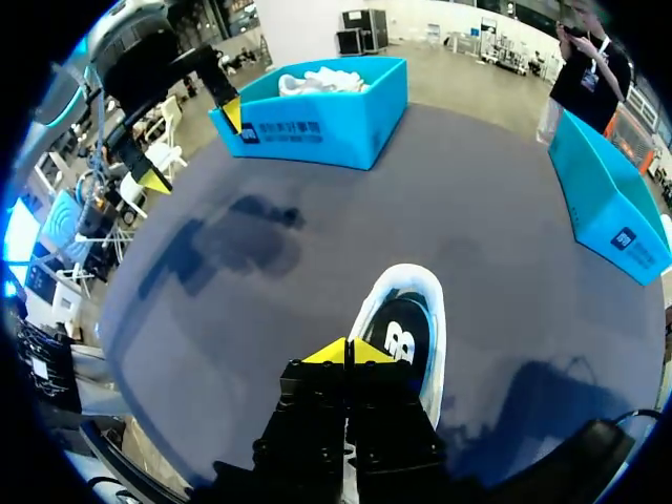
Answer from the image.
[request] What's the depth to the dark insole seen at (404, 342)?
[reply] 160 mm
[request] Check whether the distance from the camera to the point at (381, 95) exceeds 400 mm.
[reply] no
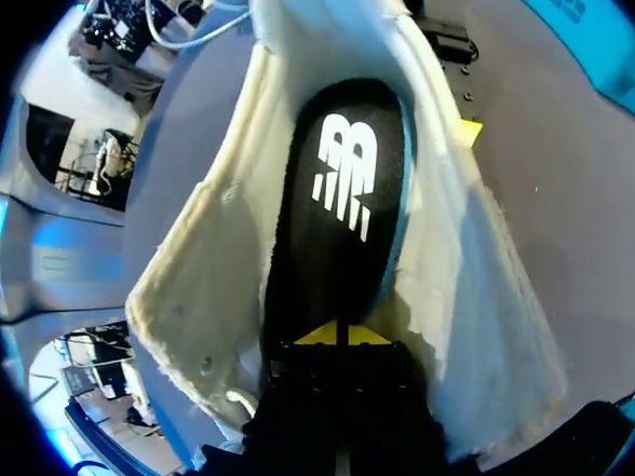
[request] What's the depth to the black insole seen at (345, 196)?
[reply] 104 mm
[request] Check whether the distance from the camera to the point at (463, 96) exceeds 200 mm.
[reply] no
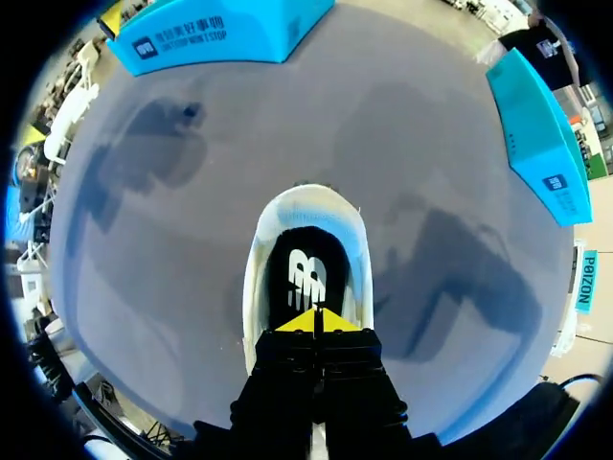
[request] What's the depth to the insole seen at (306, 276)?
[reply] 147 mm
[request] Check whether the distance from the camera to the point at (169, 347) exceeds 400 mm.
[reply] no
